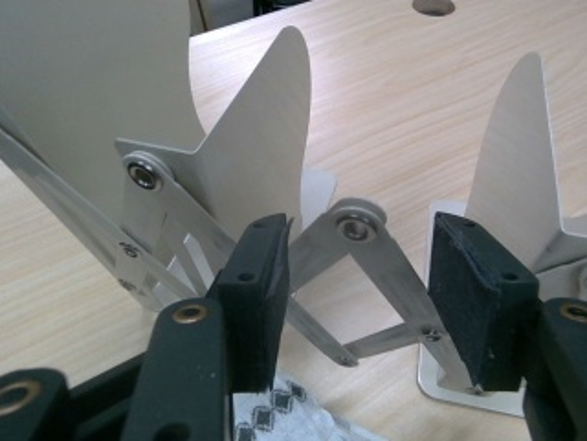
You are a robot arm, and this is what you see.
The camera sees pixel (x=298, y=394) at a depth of 18.6cm.
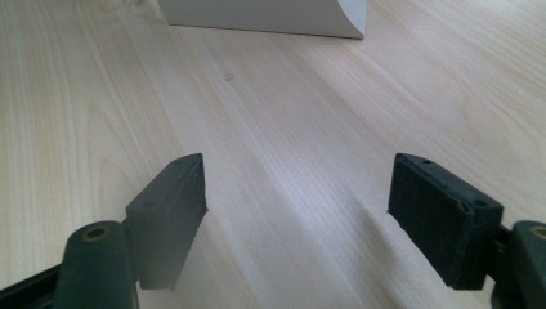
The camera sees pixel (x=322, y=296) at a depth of 10.8cm.
